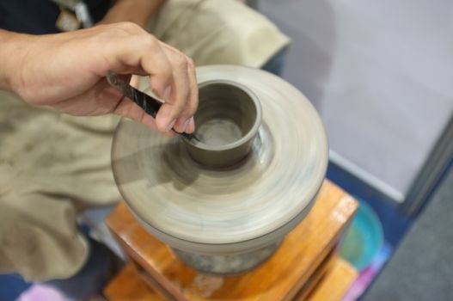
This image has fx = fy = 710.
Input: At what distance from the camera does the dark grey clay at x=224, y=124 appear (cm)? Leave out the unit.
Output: 84
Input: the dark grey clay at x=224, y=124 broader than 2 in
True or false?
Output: True.
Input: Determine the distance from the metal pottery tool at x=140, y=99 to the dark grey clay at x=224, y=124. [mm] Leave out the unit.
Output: 140
